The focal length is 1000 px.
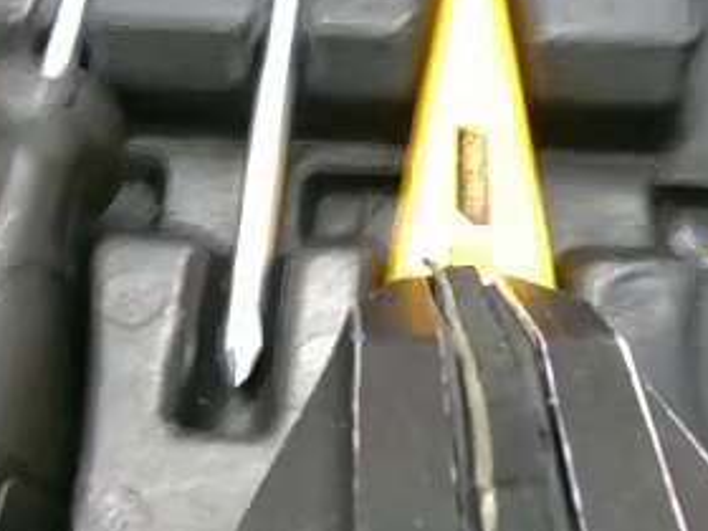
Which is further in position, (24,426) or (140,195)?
(140,195)

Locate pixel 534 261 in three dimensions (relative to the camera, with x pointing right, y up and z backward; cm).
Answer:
(1.9, 0.0, -10.4)

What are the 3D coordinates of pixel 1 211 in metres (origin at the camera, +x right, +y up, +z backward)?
(-0.038, 0.006, -0.112)

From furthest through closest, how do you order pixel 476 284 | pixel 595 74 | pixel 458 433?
pixel 595 74, pixel 476 284, pixel 458 433

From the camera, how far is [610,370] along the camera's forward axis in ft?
0.227

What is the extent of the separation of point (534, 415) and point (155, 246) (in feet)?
0.192

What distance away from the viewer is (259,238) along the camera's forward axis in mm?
115

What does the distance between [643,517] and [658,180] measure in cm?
7.2

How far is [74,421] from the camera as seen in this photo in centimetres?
10.2

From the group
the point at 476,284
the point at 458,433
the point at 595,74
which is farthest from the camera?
the point at 595,74

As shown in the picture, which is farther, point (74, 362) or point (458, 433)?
point (74, 362)

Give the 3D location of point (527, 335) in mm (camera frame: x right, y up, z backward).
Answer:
(13, -5, -73)

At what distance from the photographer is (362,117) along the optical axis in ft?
0.425

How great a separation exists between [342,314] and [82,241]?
3.1cm

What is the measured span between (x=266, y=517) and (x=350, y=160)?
71 millimetres

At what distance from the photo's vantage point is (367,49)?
0.418ft

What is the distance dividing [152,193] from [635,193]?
6.0cm

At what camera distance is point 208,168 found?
0.128 meters

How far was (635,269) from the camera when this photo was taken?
0.107 metres

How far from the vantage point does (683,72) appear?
12.5 cm

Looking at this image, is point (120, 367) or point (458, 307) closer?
point (458, 307)

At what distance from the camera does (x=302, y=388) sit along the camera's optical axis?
0.103 m

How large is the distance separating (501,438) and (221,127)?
0.256ft
